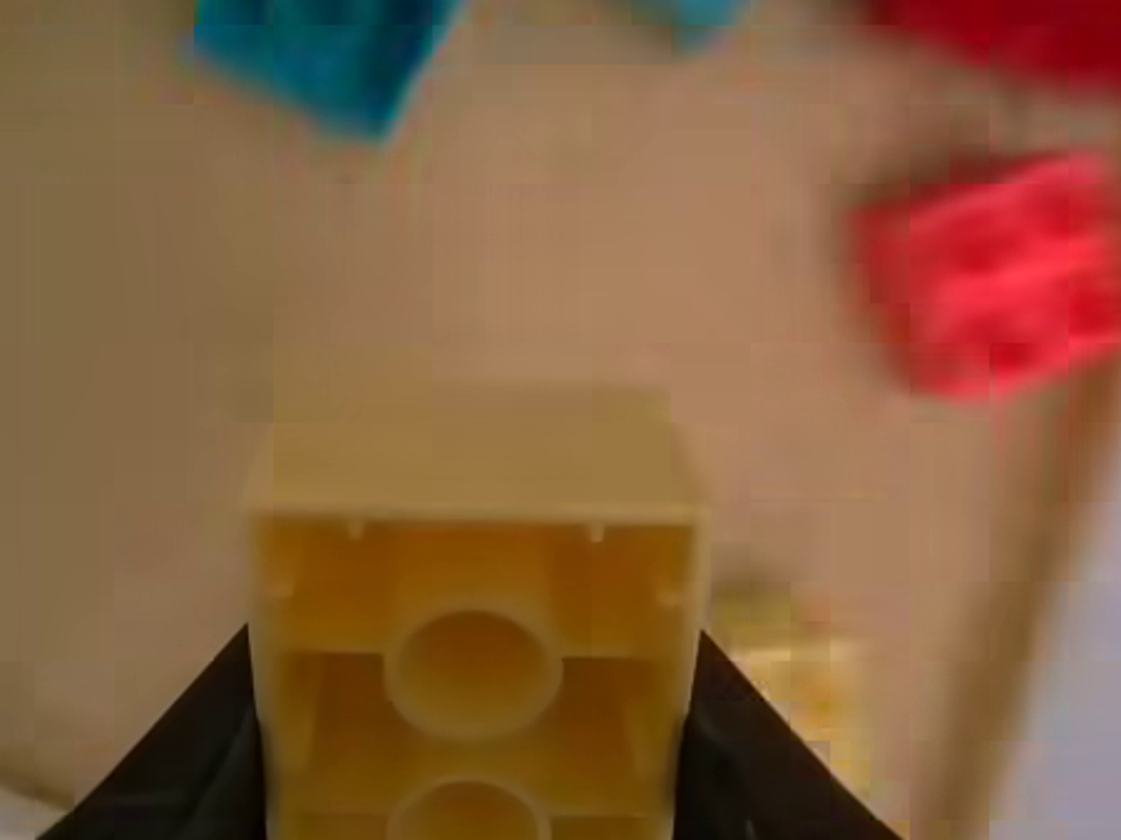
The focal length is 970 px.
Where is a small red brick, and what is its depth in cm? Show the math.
Position in the image: (1000, 274)
Edges: (973, 177), (1040, 383)
Apparent span = sqrt((1040 - 973)^2 + (383 - 177)^2) = 217 px
Actual span ≈ 3.4 cm
Depth = focal length * actual span / apparent span = 970 * 3.4 / 217 = 15.2 cm
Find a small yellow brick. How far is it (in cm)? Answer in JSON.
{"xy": [804, 677], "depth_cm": 15.3}
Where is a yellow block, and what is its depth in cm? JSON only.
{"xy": [478, 702], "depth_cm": 7.1}
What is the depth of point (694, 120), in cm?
15.8
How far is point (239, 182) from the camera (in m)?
0.15
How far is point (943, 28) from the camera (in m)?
0.14
